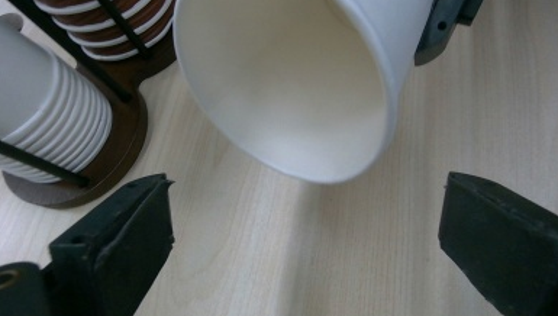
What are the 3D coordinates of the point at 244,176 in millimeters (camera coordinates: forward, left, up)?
(194, 21, -11)

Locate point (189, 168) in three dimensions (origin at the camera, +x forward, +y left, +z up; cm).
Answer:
(20.3, 5.8, -0.7)

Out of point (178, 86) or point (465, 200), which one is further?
point (178, 86)

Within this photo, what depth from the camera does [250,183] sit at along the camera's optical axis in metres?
0.19

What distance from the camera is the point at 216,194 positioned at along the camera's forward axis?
0.631 ft

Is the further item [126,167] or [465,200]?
[126,167]

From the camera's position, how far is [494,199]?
0.237ft

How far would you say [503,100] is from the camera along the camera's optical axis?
18.2 cm

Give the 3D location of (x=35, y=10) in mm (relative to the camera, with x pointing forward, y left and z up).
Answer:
(157, 120, 73)

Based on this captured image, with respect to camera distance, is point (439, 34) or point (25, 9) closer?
point (439, 34)

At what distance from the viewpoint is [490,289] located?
73mm

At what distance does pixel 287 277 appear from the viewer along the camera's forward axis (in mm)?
165

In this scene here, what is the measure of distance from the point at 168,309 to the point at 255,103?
12.4 cm

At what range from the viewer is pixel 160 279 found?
17.8 cm

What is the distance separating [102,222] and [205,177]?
133mm

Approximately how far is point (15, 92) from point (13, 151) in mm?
29

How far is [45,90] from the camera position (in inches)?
6.63

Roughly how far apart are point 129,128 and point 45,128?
0.162 ft

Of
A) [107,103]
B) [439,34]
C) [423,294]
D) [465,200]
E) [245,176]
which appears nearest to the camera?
[465,200]

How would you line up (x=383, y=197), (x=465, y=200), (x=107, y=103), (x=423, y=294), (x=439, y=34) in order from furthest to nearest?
(x=107, y=103), (x=383, y=197), (x=423, y=294), (x=439, y=34), (x=465, y=200)

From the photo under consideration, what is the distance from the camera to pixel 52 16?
0.20 meters

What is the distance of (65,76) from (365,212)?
0.615ft

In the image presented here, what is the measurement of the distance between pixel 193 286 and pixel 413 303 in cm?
11.5
